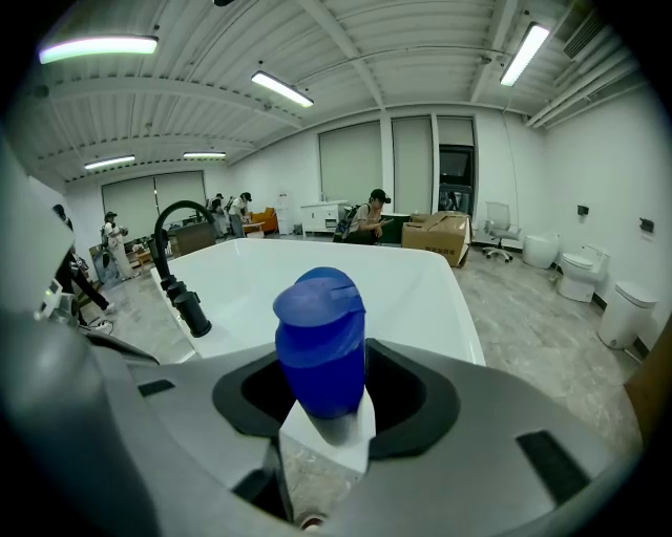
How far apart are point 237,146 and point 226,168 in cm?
179.2

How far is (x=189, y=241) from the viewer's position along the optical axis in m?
1.453

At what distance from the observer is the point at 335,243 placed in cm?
82.1

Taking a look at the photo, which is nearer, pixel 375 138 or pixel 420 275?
pixel 420 275

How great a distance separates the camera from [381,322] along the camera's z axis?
0.750 metres

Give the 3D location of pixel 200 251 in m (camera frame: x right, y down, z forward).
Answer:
(-0.976, -0.117, 0.930)

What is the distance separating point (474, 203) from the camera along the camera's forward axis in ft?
7.966

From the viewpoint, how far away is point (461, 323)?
0.797 feet

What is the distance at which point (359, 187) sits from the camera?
11.151ft

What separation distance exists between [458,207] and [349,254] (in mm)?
3262

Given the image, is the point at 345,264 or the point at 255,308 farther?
the point at 255,308

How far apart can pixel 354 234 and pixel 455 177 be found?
2544mm

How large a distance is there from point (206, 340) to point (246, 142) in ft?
18.999

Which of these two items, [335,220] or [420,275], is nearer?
[420,275]

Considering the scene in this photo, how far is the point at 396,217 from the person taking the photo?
8.741 feet

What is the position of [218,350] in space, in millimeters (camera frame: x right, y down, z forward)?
(-199, 142, 216)

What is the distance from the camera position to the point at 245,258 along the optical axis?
45.11 inches
